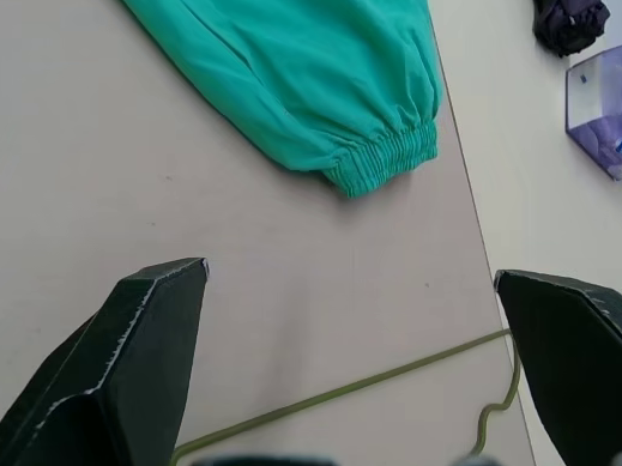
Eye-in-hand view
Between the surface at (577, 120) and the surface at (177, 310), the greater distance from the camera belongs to the surface at (577, 120).
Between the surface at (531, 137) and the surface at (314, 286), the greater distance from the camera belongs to the surface at (531, 137).
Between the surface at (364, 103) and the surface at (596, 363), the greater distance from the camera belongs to the surface at (364, 103).
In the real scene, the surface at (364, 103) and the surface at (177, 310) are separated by 20.2 centimeters, point to point.
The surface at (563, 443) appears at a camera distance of 7.6 centimeters.
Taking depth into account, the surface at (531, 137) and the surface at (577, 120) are 8.3 centimeters apart.
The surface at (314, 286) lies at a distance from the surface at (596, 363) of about 18.4 centimeters.
